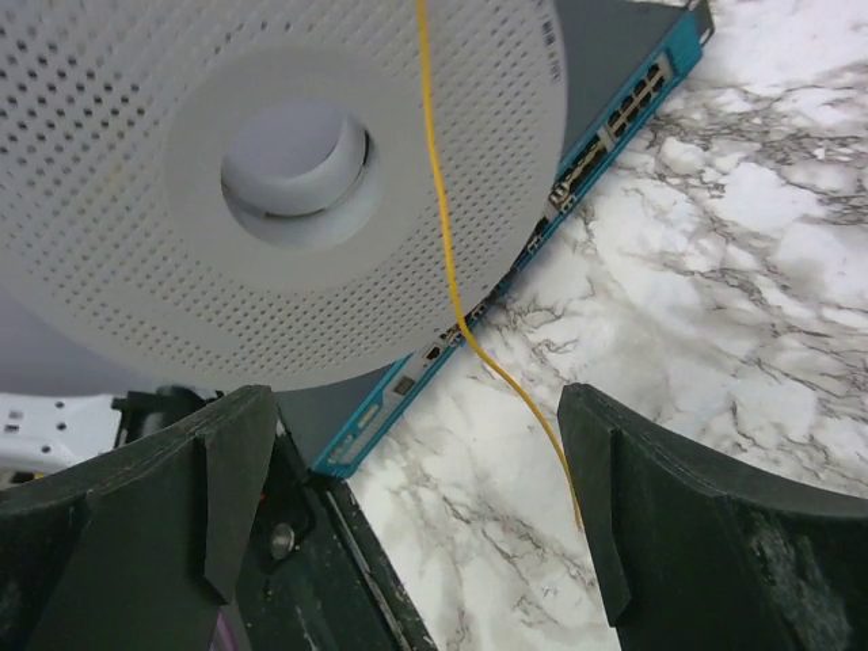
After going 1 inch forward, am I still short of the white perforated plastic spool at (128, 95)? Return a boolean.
true
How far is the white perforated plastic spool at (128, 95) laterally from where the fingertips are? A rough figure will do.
For the white perforated plastic spool at (128, 95): 8 centimetres left.
